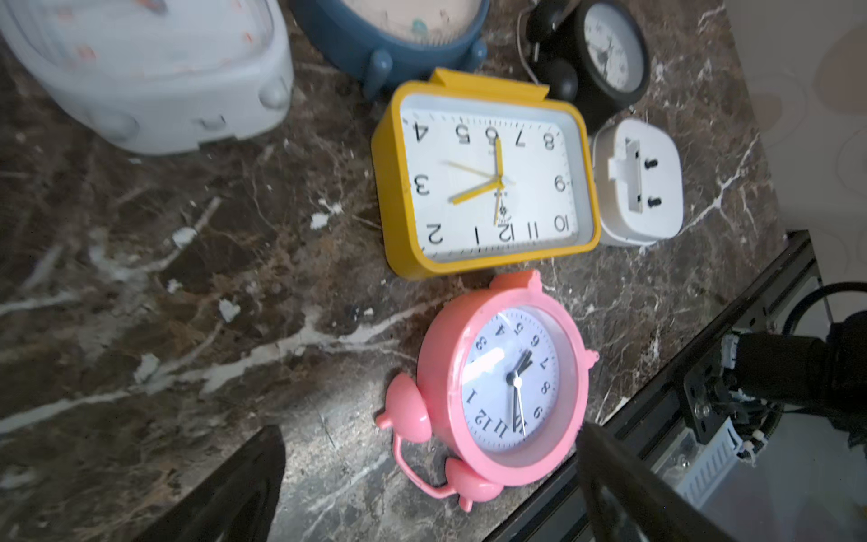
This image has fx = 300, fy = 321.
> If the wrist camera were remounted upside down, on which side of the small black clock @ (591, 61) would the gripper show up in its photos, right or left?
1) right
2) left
1)
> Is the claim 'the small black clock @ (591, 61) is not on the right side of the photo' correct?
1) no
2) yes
1)
